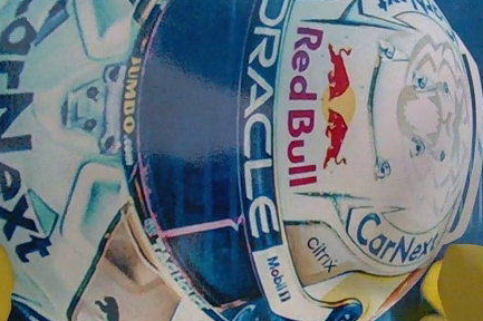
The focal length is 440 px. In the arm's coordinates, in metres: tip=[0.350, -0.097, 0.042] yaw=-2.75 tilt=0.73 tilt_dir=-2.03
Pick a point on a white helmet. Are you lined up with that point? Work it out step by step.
White helmet: at (210, 127)
Spot straight below the gripper: (170, 240)
Error right in the image ≈ 0.012 m
Error up in the image ≈ 0.030 m
Image right, in the arm's axes = (cos(yaw), sin(yaw)) = (cos(-2.75), sin(-2.75)) = (-0.924, -0.382)
Image up, in the arm's axes = (-sin(yaw), cos(yaw)) = (0.382, -0.924)
Move = error right × image right + error up × image up = 0.012 × (-0.924, -0.382) + 0.030 × (0.382, -0.924) = (0.000, -0.032) m
Goal = tip + move = (0.350, -0.097) + (0.000, -0.032) = (0.350, -0.129) m
Distance to move = √(0.000² + (-0.032)²) = 0.032 m
Lined up (within 0.02 m)? 0.032 ≥ 0.02, so no
